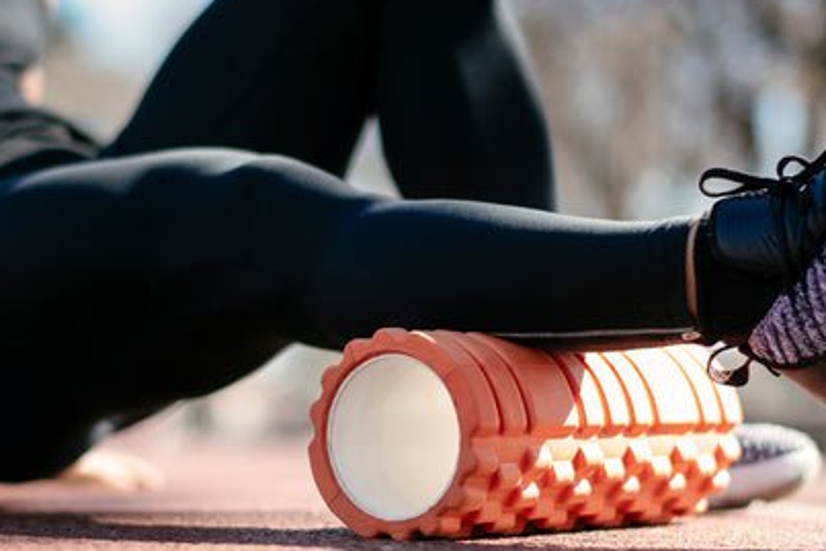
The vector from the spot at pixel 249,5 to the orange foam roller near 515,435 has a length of 52 cm.
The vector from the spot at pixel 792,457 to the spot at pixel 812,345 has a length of 50 cm.
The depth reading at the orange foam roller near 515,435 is 135 cm.
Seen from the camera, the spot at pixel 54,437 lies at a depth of 158 cm.
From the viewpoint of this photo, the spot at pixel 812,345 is 128 cm away.
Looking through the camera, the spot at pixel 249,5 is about 171 cm away.
